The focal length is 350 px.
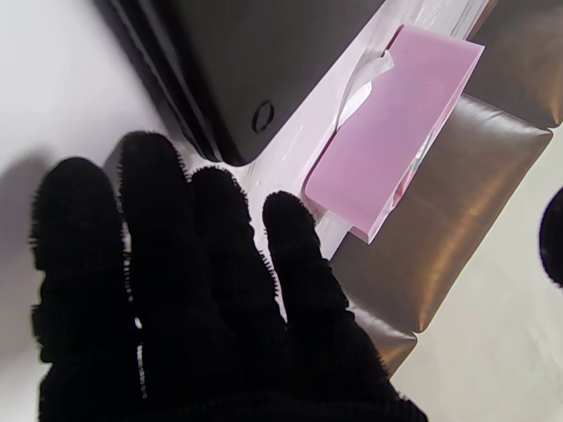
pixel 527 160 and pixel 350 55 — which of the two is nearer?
pixel 350 55

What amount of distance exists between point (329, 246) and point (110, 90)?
0.47 meters

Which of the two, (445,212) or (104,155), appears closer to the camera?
(104,155)

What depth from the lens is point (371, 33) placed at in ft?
0.78

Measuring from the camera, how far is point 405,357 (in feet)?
1.79

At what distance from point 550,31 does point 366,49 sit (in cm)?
55.2

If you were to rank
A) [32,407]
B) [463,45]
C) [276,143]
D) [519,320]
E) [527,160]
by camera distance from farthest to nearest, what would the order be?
[527,160] → [519,320] → [463,45] → [276,143] → [32,407]

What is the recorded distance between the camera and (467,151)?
23.10 inches

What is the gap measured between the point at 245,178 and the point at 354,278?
0.45 m

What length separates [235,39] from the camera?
0.334 ft

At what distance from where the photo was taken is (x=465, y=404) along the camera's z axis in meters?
0.51

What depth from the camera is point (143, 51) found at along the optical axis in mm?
92

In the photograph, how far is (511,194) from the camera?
1.817 feet

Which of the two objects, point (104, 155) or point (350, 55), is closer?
point (104, 155)

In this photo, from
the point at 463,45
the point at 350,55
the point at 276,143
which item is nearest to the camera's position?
the point at 276,143

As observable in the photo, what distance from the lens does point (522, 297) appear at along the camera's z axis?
52.0 cm

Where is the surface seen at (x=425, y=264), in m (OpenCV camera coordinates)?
(0.229, 0.086, 0.567)

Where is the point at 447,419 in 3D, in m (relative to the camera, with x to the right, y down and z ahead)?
(0.239, 0.302, 0.512)

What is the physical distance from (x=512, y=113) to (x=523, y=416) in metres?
0.45

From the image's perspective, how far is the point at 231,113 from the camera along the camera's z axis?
117 millimetres

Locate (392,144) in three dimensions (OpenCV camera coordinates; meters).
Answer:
(0.080, -0.048, 0.257)

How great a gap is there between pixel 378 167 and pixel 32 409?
23.7 cm
